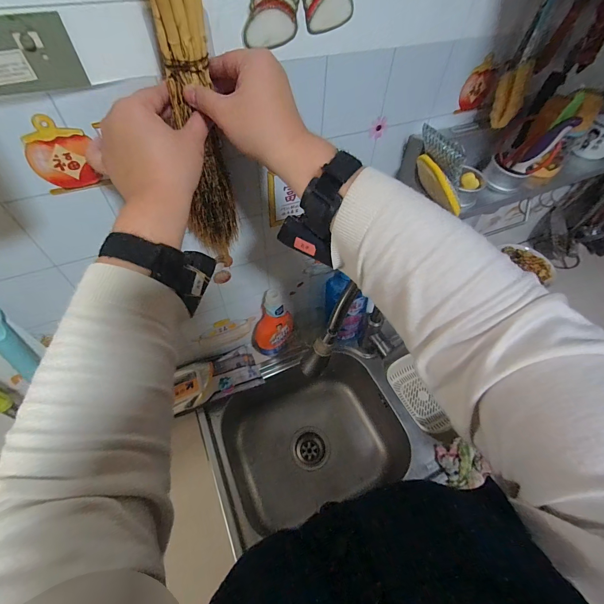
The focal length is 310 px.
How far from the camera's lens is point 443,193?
452mm

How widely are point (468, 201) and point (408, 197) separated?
0.358 metres

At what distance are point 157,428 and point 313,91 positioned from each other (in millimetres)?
421

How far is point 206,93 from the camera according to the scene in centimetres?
27.0

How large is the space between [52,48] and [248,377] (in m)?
0.604

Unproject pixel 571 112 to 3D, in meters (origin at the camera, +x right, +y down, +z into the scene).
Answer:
(0.401, -0.282, 0.454)

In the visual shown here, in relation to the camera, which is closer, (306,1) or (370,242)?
(370,242)

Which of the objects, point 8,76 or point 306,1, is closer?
point 8,76

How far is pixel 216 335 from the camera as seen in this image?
694 millimetres

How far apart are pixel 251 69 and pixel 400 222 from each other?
180 mm

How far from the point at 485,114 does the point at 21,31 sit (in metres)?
0.603

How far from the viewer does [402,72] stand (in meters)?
0.416

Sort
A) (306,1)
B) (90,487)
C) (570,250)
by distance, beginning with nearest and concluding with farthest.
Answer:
(90,487), (306,1), (570,250)

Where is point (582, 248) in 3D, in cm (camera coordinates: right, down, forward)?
(94.5, -18.0, 102.9)

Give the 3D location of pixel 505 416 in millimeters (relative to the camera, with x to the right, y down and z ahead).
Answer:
(144, 81, 217)

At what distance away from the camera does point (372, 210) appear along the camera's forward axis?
0.813ft

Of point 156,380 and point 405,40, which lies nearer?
point 156,380

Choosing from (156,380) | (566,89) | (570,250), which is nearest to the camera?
(156,380)

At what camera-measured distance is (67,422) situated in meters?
0.198

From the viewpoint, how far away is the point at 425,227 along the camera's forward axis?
24.4 centimetres

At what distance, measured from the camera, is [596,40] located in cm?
48.0

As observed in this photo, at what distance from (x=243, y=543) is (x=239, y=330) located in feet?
1.334

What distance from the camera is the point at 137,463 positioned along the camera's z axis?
8.82 inches
